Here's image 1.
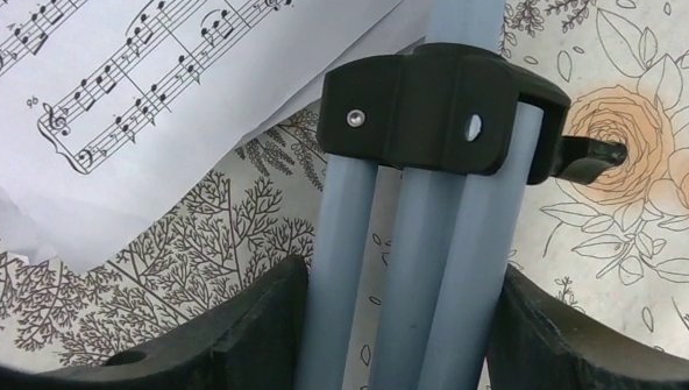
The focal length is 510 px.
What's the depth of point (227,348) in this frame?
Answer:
roughly 0.082 m
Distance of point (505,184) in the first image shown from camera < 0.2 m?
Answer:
yep
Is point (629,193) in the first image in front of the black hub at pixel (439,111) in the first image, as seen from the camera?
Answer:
nope
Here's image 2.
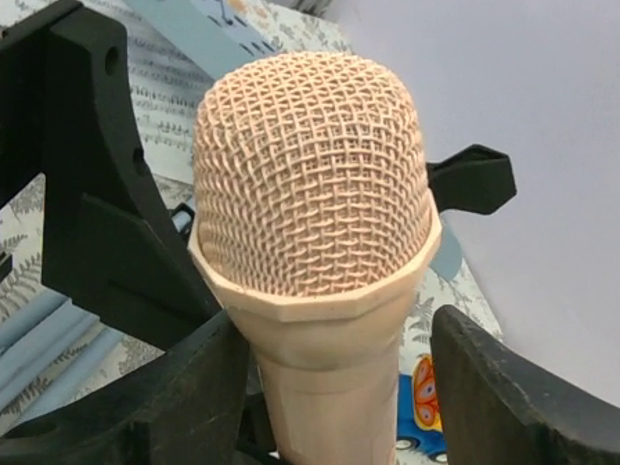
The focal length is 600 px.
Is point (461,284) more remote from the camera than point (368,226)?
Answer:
yep
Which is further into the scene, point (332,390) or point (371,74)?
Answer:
point (332,390)
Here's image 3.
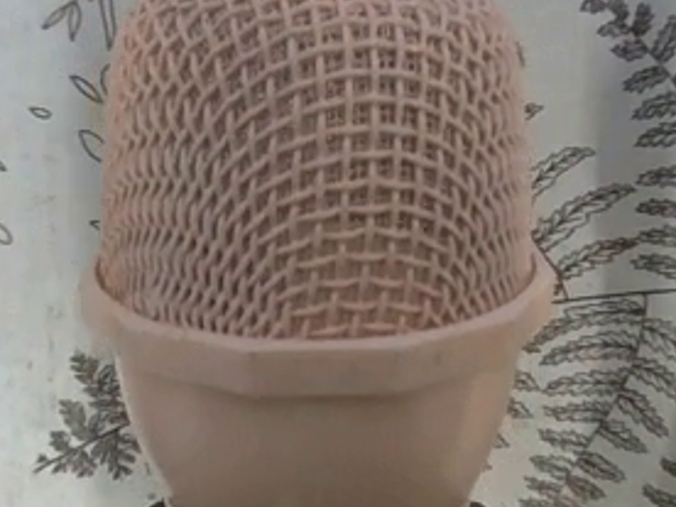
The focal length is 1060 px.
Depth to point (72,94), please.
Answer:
roughly 0.164 m
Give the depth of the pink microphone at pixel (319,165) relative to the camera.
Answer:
roughly 0.103 m
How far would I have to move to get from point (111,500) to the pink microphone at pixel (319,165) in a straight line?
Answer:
roughly 0.093 m
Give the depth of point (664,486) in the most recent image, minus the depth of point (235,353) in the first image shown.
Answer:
0.078 m
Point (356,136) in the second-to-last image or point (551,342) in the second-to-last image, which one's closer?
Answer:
point (356,136) in the second-to-last image
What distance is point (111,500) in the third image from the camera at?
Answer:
roughly 0.173 m
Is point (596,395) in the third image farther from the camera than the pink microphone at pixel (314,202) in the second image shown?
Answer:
yep
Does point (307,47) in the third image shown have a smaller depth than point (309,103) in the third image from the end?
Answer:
yep
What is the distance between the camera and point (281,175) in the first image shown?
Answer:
roughly 0.165 m
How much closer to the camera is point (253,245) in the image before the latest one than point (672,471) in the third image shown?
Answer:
0.058 m
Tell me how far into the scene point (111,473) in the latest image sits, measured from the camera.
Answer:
roughly 0.173 m
